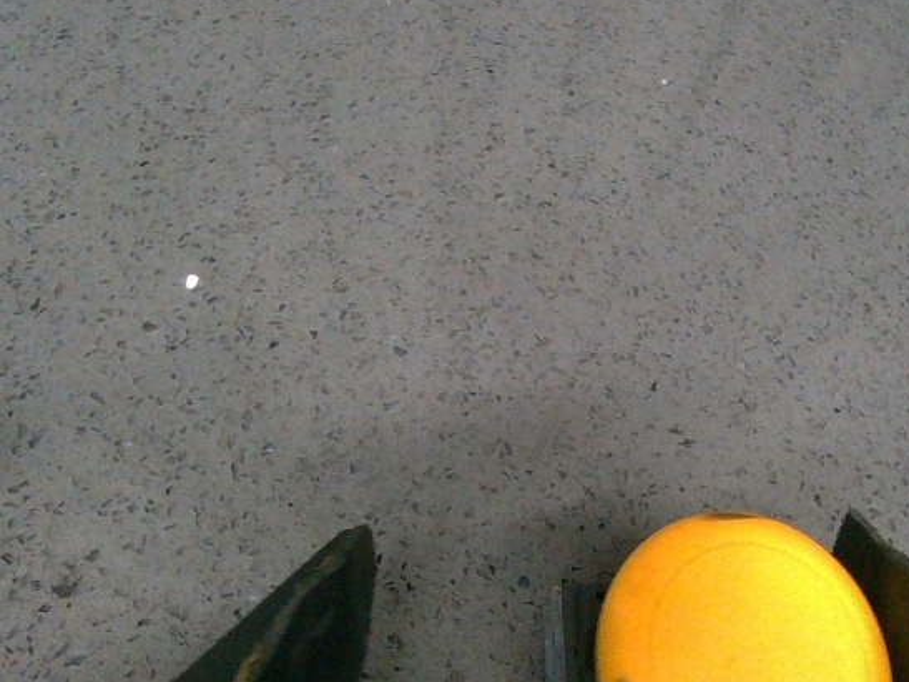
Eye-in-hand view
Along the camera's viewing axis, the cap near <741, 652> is 8 cm out.
